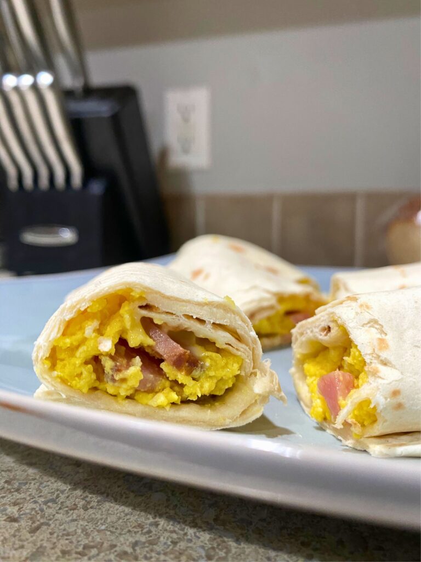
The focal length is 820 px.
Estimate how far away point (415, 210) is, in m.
0.894
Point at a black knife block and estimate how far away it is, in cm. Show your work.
Position in the image: (121, 158)
Opposite edges: (93, 89), (160, 254)
Apparent span = √((160 - 93)² + (254 - 89)²) = 178 px
True span ≈ 22.0 cm
Depth = focal length · true span / apparent span = 820 · 22.0 / 178 = 101.3 cm
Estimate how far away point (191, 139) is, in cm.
117.9
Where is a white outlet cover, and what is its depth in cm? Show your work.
Position in the image: (188, 127)
Opposite edges: (187, 88), (189, 169)
Apparent span = √((189 - 187)² + (169 - 88)²) = 81 px
True span ≈ 11.6 cm
Depth = focal length · true span / apparent span = 820 · 11.6 / 81 = 117.4 cm
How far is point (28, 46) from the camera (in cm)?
96.8
